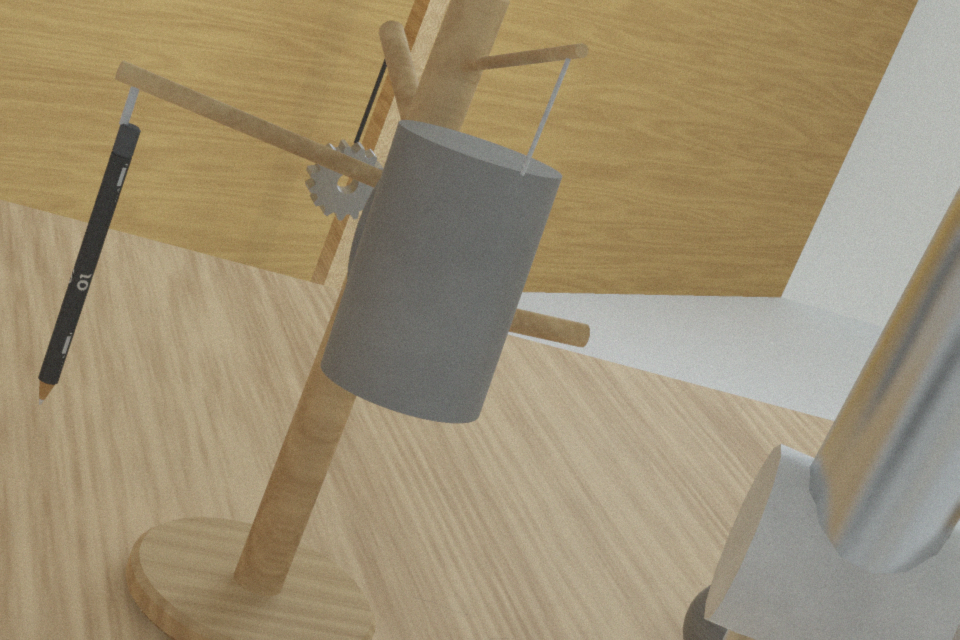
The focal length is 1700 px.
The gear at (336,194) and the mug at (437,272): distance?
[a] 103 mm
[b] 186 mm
b
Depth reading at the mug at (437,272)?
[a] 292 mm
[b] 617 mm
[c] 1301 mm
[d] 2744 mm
b
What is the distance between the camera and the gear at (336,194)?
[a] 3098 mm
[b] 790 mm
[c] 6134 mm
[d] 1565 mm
b
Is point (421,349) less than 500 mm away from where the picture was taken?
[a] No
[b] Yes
a
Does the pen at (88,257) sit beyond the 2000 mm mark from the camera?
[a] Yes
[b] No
b
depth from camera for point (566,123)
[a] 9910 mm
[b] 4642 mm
b
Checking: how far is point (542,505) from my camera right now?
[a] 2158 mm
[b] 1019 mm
b
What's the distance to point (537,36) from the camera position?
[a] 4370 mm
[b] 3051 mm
a
